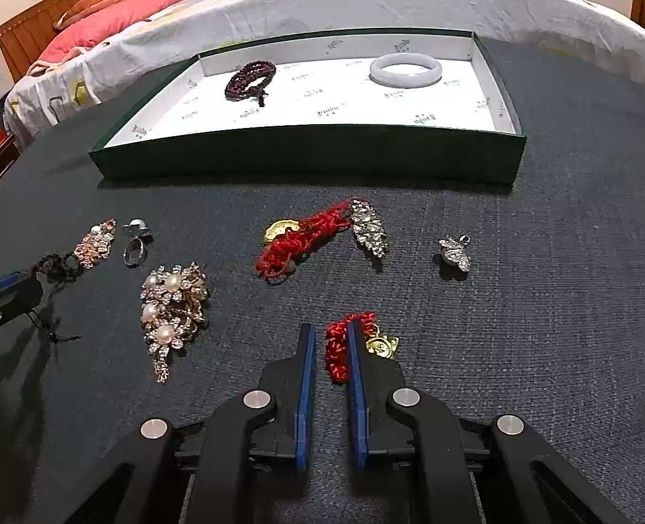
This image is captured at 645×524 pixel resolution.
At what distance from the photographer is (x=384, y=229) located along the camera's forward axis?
168 millimetres

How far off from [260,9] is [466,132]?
528 mm

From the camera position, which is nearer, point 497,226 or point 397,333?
point 397,333

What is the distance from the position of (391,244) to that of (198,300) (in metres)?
0.10

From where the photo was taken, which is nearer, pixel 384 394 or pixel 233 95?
pixel 384 394

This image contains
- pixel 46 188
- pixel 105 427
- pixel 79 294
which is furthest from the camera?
pixel 46 188

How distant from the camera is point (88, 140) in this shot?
33.7 centimetres

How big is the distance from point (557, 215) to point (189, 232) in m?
0.21

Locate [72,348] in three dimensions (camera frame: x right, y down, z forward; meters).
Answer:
(-0.149, 0.053, 0.155)

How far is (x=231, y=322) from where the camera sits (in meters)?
0.15

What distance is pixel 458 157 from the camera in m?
0.17

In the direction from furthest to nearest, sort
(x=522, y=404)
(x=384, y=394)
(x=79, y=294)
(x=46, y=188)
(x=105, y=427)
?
(x=46, y=188), (x=79, y=294), (x=105, y=427), (x=522, y=404), (x=384, y=394)

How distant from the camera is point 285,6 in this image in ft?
1.49

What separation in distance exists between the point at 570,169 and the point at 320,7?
47.6 centimetres

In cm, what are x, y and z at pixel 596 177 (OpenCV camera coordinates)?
(18.3, -5.5, 16.5)

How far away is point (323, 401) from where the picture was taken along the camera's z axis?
12.3 cm

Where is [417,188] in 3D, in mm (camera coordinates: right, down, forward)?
(54, -41, 181)

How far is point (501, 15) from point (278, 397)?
1.845 ft

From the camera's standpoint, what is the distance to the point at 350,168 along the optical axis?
19.2cm

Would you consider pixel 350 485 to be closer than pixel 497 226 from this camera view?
Yes

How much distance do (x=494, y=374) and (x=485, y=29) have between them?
1.666ft

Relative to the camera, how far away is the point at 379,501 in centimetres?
9.6

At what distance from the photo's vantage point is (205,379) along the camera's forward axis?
135 millimetres
